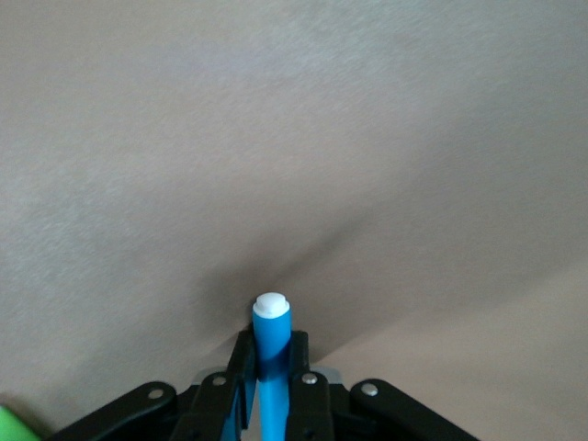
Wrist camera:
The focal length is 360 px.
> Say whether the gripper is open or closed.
The gripper is closed around an object.
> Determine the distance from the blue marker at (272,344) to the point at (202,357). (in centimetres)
3.6 cm
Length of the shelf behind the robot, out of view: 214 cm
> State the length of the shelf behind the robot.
The shelf behind the robot is 214 cm long.
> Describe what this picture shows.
A black gripper holds a blue marker-like object with a white end over a plain, pale greyish-beige surface, with a bit of something bright green in the bottom left corner.
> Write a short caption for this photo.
Blue marker in a black gripper
